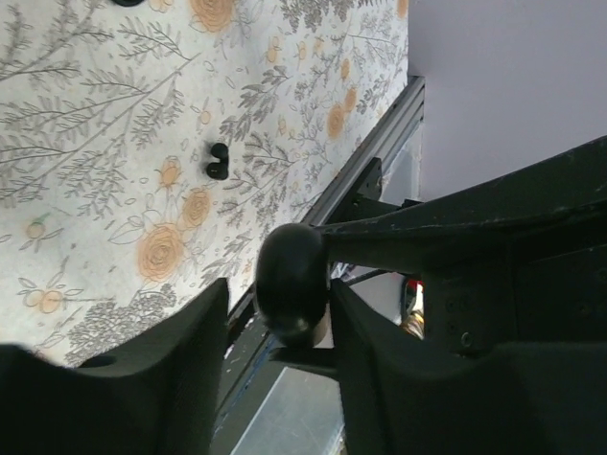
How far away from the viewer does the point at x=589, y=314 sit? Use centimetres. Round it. 13 cm
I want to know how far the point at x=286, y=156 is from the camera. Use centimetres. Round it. 39 cm
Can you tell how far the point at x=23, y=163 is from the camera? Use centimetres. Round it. 19 cm
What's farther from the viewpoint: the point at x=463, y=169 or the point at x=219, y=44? the point at x=463, y=169
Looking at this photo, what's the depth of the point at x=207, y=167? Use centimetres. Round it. 30 cm
